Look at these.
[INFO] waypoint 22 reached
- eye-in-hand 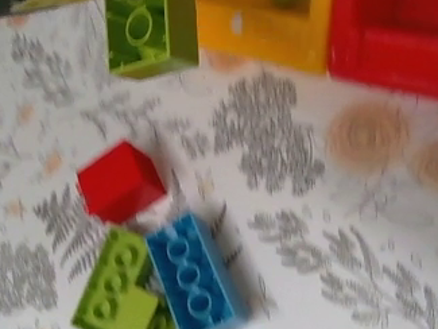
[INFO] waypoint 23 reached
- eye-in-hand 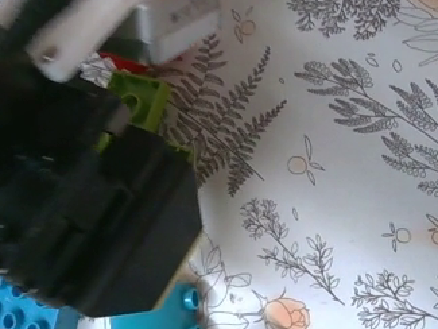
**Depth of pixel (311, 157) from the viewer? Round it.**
23 cm

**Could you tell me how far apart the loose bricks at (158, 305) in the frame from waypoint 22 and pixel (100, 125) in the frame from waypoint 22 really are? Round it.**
15 cm

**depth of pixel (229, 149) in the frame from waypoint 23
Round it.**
25 cm

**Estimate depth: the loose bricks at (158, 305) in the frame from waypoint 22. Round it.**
26 cm

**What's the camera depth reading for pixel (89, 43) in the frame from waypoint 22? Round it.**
40 cm

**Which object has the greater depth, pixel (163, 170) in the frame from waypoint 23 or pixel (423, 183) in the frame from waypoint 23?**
pixel (423, 183) in the frame from waypoint 23

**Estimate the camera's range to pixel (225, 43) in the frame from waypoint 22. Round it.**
31 cm

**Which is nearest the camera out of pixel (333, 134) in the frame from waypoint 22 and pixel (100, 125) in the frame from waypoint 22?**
pixel (333, 134) in the frame from waypoint 22

